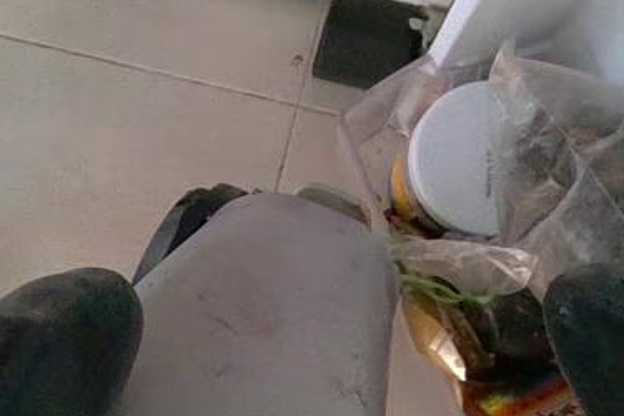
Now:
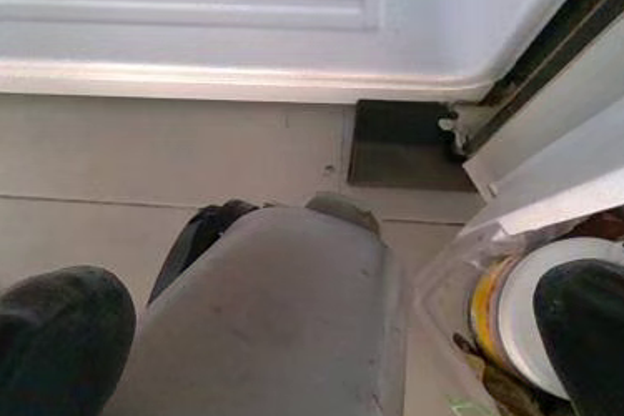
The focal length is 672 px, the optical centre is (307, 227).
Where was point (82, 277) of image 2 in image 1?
on the gripper
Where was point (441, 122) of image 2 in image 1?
[411, 21]
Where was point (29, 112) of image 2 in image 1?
out of view
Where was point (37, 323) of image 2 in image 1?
on the gripper
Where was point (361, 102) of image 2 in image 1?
out of view
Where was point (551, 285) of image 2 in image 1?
on the gripper
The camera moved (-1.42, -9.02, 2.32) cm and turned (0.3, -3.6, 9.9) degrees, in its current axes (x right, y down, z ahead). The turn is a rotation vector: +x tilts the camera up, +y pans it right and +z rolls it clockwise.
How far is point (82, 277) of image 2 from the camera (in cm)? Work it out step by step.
In image 1: it moves with the camera, so can't triangulate
Estimated depth ~ 9.1 cm
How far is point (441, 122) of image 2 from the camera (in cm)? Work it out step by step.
In image 1: (411, 21)
Lens distortion: small
With the camera's turn undone = (411, 21) rotated by (-0.3, 3.6, -9.9) degrees = (417, 4)
Shift in y = 4 - 122 = -118 px
Pixels from centre = 4 - 227 = -223 px
Depth = (focal length * move down - pixels from centre * move ahead) / shift = (672 * (-9.02) - (-223) * 2.32) / (-118) = (-6061.44 - (-517.36)) / (-118) = -5544.08 / (-118) = 47.0 cm
